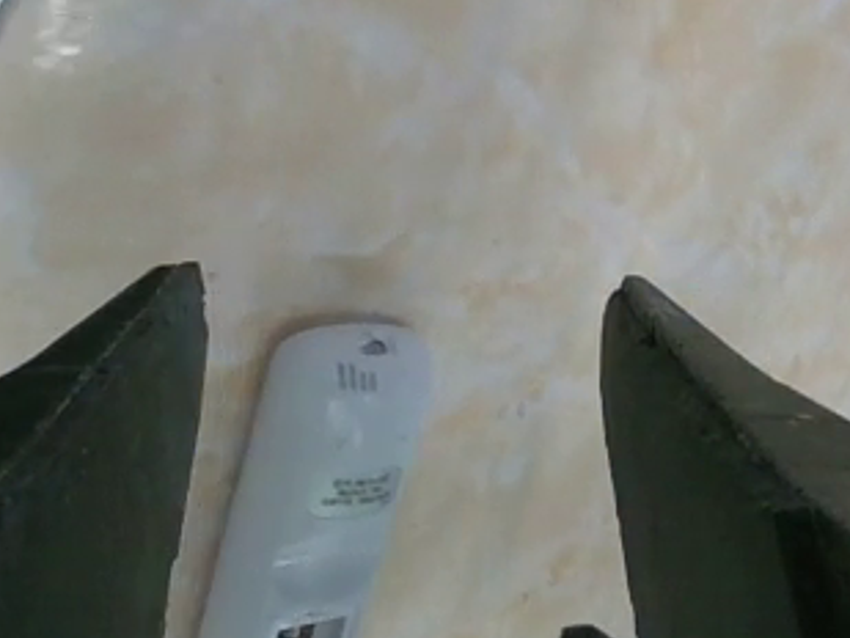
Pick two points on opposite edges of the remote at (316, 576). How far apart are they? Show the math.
Real span ~ 4.0 cm
Edges: (219, 551), (371, 591)
Span in the image = sqrt((371 - 219)**2 + (591 - 551)**2) = 157 px
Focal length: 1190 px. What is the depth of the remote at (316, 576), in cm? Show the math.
Distance = focal length * real span / span in the image = 1190 * 4.0 / 157 = 30.3 cm
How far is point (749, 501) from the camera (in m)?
0.085
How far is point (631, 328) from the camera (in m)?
0.128
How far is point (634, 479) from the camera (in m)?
0.125
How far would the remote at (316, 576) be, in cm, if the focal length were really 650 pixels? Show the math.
Distance = focal length * real span / span in the image = 650 * 4.0 / 157 = 16.6 cm
